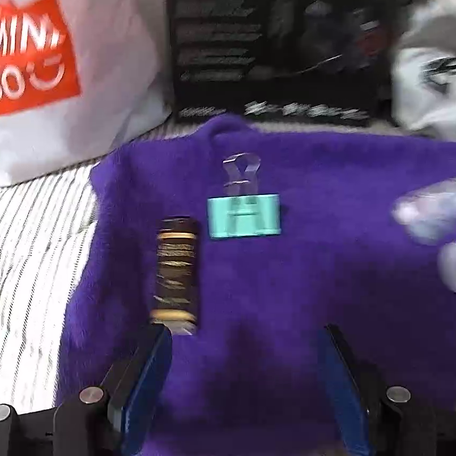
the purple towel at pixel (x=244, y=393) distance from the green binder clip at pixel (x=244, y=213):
111 millimetres
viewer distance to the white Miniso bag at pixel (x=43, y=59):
156 millimetres
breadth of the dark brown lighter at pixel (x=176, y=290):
23 millimetres
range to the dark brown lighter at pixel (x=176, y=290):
180 millimetres
